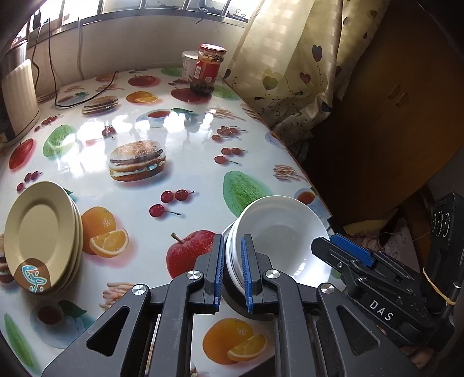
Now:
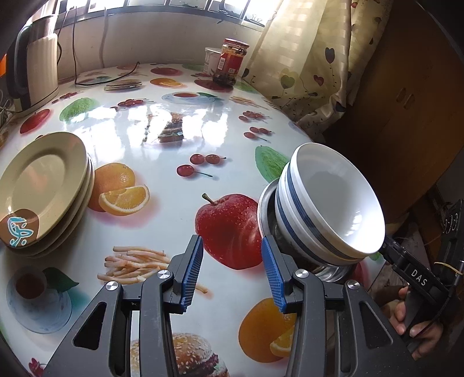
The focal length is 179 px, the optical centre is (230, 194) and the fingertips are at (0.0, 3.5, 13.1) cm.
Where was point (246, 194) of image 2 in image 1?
[211, 229]
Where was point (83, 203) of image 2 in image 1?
[79, 250]
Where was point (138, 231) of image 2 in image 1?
[123, 270]
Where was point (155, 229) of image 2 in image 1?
[135, 267]
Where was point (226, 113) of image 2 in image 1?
[200, 132]
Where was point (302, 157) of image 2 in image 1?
[254, 210]
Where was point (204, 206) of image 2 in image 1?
[173, 245]
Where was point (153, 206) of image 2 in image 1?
[132, 248]
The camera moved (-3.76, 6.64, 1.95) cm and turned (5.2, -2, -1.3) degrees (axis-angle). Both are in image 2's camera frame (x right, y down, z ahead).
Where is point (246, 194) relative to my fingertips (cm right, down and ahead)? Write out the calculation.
Match in image 1: (211, 229)
Lens distortion: small
Without the rotation = (211, 229) rotated by (-5.2, 2, 1.3) degrees = (216, 246)
Shift in y = 246 − 194 = 52 px
Pixels from centre = 246 − 194 = 52 px
Depth = (focal length × move down − pixels from centre × move ahead) / shift = (179 × 6.64 − 52 × 1.95) / 52 = (1188.56 − 101.4) / 52 = 1087.16 / 52 = 20.9 cm
Right of the camera = (x − centre x) × depth / focal length = (246 − 230) × 20.9 / 179 = 1.9 cm
Down from the camera = (y − centre y) × depth / focal length = (194 − 194) × 20.9 / 179 = 0.0 cm
Offset = (right, down, depth) − fingertips = (1.9, 0.0, 20.9) − (0.0, 3.5, 13.1) = (1.9, -3.5, 7.8) cm
Between the fingers? no
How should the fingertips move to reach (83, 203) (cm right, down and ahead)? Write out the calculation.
Match in image 1: (79, 250)
Lens distortion: too large to triangulate
Depth by eye ≈ 12.0 cm
Right of the camera ≈ -13.3 cm
Down from the camera ≈ 0.7 cm
Offset = (right, down, depth) − fingertips = (-13.3, 0.7, 12.0) − (0.0, 3.5, 13.1) = (-13.3, -2.8, -1.1) cm
Between the fingers? no
